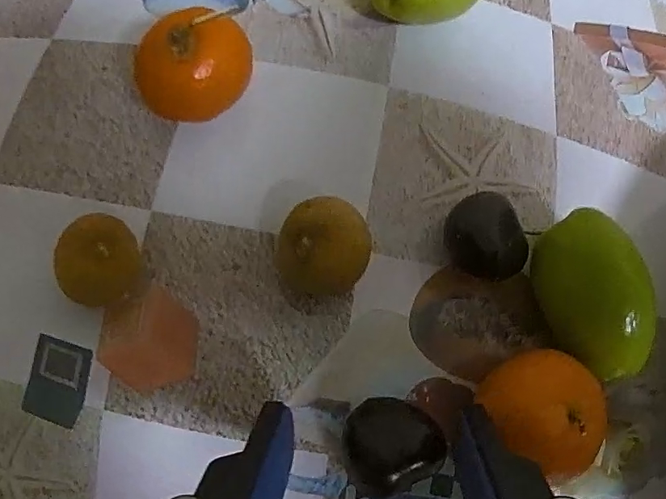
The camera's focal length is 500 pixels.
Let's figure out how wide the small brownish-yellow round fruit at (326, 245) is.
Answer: 2.5 cm
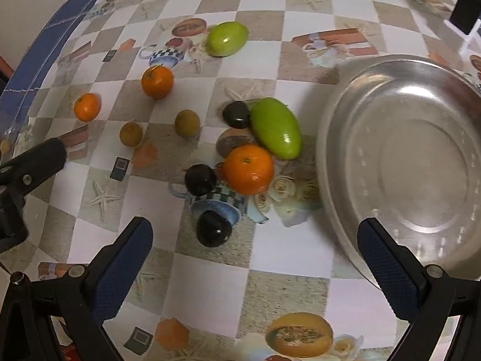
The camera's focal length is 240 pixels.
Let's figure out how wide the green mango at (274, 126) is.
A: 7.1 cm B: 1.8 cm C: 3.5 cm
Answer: C
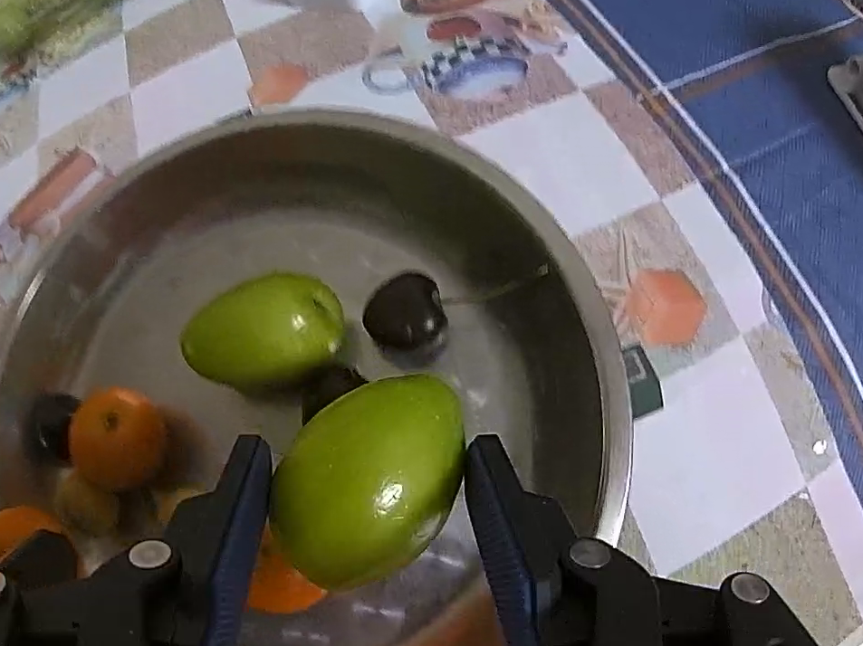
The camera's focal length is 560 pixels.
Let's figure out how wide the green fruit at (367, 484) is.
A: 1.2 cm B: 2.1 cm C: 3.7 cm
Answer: C
